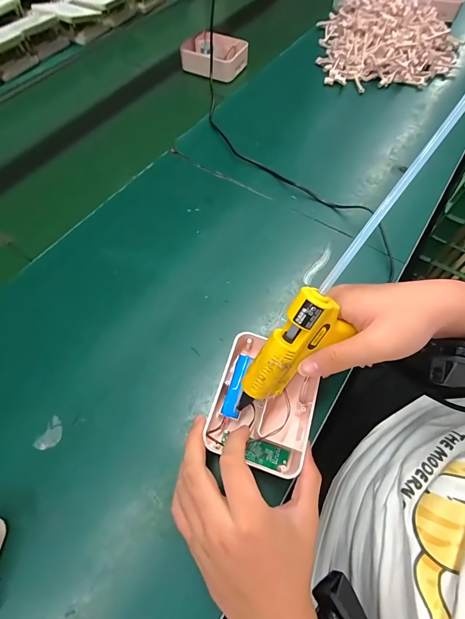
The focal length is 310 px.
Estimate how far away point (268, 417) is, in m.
0.308
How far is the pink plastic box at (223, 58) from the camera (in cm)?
67.3
